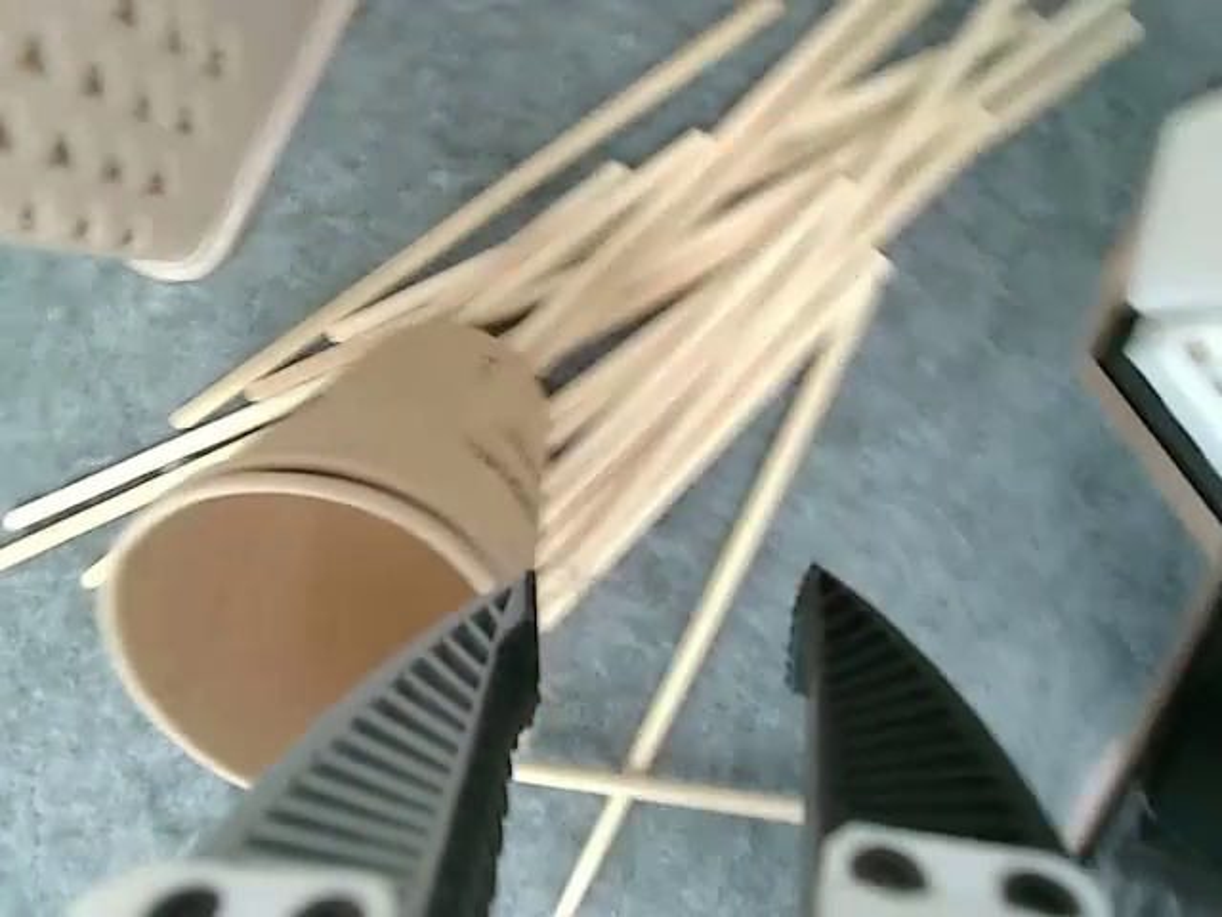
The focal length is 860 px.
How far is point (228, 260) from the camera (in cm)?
23.7
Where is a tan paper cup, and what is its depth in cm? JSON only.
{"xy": [260, 587], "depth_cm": 17.4}
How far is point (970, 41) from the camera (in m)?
0.197
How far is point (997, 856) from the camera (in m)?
0.073
